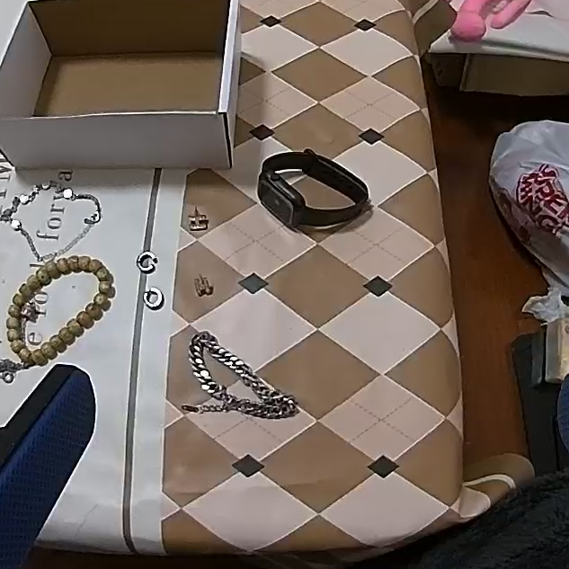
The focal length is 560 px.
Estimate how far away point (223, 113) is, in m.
0.344
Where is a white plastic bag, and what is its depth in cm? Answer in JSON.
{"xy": [563, 194], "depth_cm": 72.3}
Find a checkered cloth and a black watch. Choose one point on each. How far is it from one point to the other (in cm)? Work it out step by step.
Checkered cloth: pixel (342, 320), depth ≈ 36.3 cm
Black watch: pixel (278, 194), depth ≈ 36.5 cm
Offset across the image ≈ 9.3 cm
Depth offset = 36.5 - 36.3 = 0.2 cm
Straight-line distance = √(offset across the image² + depth offset²) = √(9.3² + 0.2²) = 9.3 cm
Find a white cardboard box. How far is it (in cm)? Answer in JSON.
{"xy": [103, 80], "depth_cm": 43.2}
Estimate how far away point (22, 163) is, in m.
0.385
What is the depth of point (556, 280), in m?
0.837
